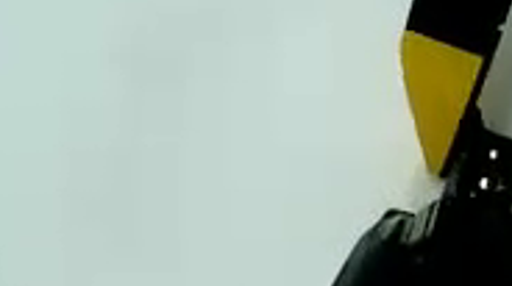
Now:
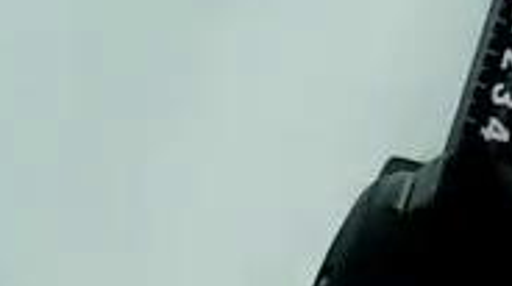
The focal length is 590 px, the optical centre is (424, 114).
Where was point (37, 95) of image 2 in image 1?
[51, 130]
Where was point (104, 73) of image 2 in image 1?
[118, 112]
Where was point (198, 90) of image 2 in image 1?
[209, 129]
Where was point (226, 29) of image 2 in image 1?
[237, 74]
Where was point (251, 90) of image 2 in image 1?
[259, 130]
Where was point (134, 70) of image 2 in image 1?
[148, 110]
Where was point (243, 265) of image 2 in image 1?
out of view
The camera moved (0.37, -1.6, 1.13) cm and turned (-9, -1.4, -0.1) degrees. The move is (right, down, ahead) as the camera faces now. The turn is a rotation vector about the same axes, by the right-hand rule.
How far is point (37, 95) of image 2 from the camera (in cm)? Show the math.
Same point in image 1: (51, 130)
Lens distortion: too large to triangulate
Depth ~ 16.5 cm
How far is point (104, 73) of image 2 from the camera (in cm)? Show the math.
Same point in image 1: (118, 112)
Lens distortion: too large to triangulate
Depth ~ 16.8 cm
